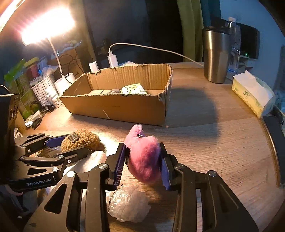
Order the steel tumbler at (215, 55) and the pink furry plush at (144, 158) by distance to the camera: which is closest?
the pink furry plush
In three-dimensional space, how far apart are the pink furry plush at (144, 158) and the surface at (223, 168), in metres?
approx. 0.119 metres
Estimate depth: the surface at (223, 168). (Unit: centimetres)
approx. 10.9 centimetres
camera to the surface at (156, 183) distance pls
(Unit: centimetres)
approx. 12.1 centimetres
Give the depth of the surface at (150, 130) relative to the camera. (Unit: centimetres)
approx. 18.7 centimetres
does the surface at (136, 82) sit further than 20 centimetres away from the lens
yes
